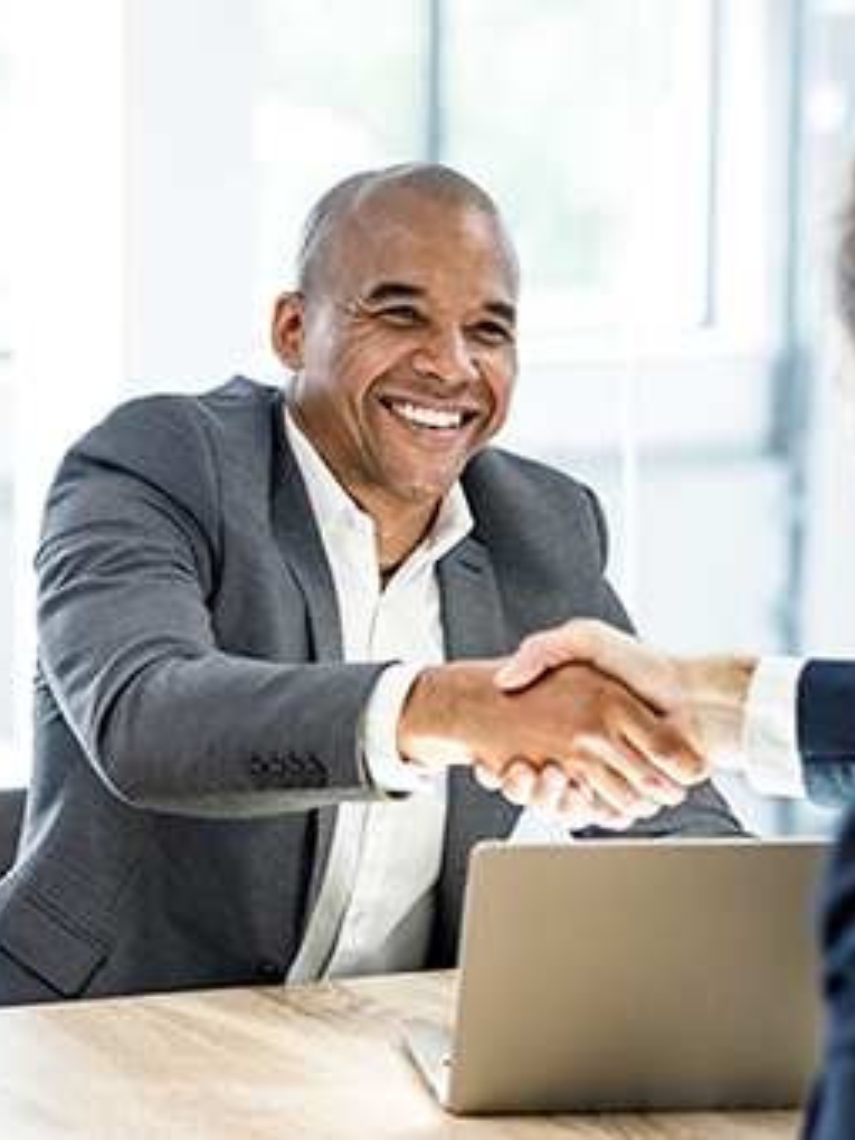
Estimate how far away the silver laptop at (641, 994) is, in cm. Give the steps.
Edges: (405, 1037), (822, 1034)
True span ~ 24.4 cm
Span in the image = sqrt((822 - 405)**2 + (1037 - 1034)**2) = 417 px
Focal length ~ 5160 px
Distance from the camera = focal length * true span / span in the image = 5160 * 24.4 / 417 = 301.9 cm
